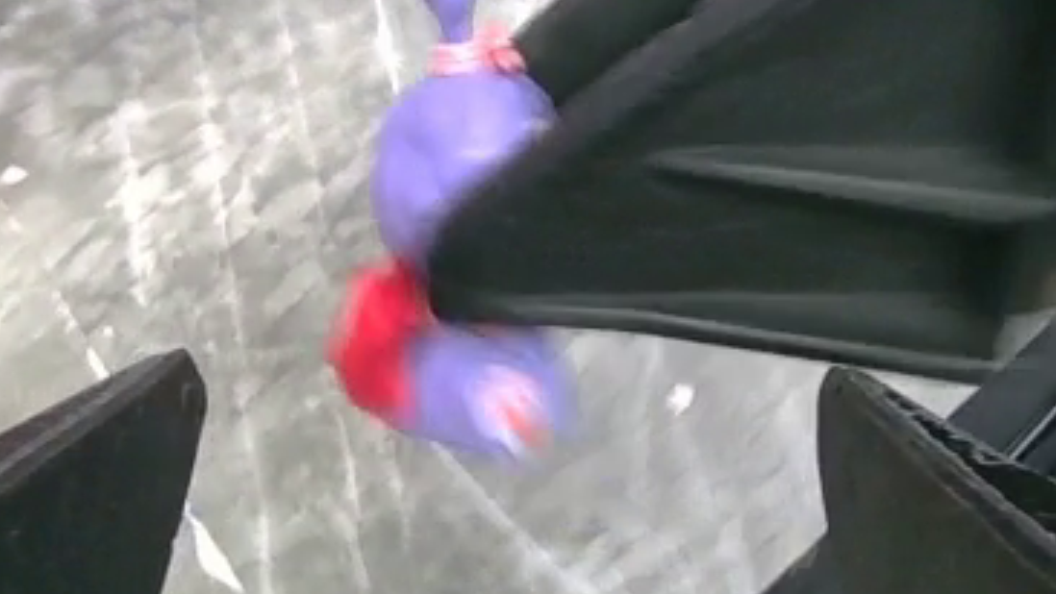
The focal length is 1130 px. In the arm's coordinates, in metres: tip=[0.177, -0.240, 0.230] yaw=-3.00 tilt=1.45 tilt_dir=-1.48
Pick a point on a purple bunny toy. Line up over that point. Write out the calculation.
Purple bunny toy: pixel (486, 390)
Spot straight below the gripper: (484, 408)
Offset right in the picture ≈ 0.000 m
Offset up in the picture ≈ 0.002 m
Picture right, in the arm's axes = (cos(yaw), sin(yaw)) = (cos(-3.00), sin(-3.00)) = (-0.990, -0.141)
Picture up, in the arm's axes = (-sin(yaw), cos(yaw)) = (0.141, -0.990)
Move = offset right × picture right + offset up × picture up = 0.000 × (-0.990, -0.141) + 0.002 × (0.141, -0.990) = (0.000, -0.002) m
Goal = tip + move = (0.177, -0.240) + (0.000, -0.002) = (0.177, -0.242) m
Length of the move = √(0.000² + (-0.002)²) = 0.002 m
Lined up before the move (within 0.02 m)? 0.002 < 0.02, so yes
